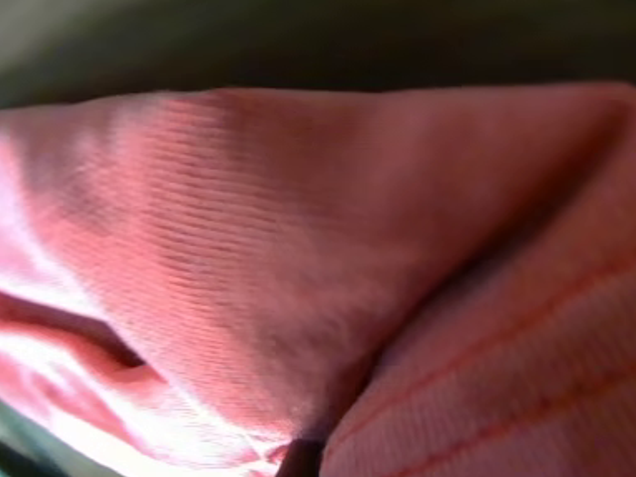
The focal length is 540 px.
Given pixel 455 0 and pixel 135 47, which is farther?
pixel 135 47

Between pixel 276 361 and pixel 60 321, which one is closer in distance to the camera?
pixel 276 361

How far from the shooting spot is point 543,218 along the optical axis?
5.9 centimetres

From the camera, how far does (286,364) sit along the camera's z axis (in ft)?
0.285

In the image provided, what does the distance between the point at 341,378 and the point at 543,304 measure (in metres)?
0.037

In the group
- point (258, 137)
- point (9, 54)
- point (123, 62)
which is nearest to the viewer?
point (258, 137)

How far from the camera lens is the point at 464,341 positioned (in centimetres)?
6.3

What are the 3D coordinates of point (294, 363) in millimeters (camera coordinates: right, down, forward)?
(-3, 20, 86)

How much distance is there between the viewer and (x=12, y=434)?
51.5 centimetres

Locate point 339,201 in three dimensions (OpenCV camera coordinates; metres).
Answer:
(0.003, -0.005, 0.071)

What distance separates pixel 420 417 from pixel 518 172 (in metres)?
0.031

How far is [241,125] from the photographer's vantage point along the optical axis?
0.253ft

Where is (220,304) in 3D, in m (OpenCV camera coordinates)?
(-0.015, 0.011, 0.089)

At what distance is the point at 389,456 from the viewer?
6.6 cm

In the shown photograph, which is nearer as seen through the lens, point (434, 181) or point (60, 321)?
point (434, 181)

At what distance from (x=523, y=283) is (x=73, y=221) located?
84 millimetres

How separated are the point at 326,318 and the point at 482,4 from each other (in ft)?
0.154

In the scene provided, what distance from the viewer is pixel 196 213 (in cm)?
8.5

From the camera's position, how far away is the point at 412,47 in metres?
0.063

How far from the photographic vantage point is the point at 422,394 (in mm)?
64

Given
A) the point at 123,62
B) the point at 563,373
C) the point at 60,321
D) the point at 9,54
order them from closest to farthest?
the point at 563,373 → the point at 123,62 → the point at 9,54 → the point at 60,321

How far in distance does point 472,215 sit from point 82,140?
7.2 centimetres

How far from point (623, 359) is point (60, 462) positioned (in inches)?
18.79
